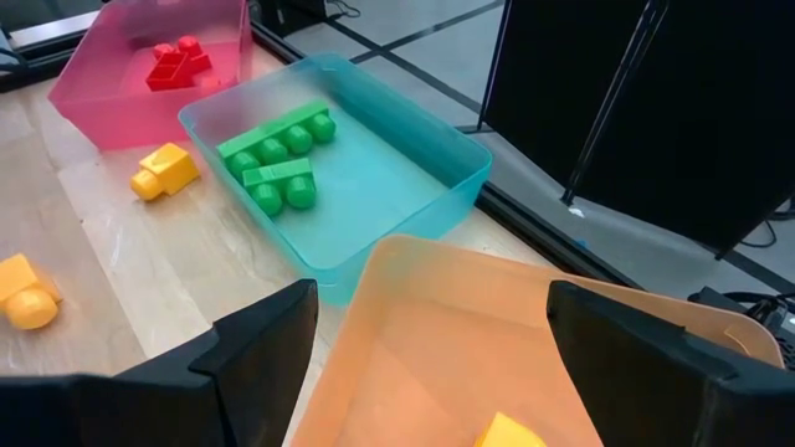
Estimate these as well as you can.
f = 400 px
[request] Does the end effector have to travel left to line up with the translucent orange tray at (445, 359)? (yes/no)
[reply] No
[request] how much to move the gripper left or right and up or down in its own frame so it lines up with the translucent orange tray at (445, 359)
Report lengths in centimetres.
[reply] It's 2.3 centimetres to the right and 14.3 centimetres down.
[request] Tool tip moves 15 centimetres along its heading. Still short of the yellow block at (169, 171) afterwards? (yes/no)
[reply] Yes
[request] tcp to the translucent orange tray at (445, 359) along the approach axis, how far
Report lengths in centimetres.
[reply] Approx. 14.9 centimetres.
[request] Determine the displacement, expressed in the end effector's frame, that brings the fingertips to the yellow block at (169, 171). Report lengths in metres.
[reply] The hand-frame displacement from the fingertips to the yellow block at (169, 171) is 0.237 metres to the left, 0.033 metres down and 0.290 metres forward.
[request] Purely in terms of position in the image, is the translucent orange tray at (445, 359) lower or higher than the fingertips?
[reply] The translucent orange tray at (445, 359) is lower in the image.
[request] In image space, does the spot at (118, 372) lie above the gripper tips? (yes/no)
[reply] No.
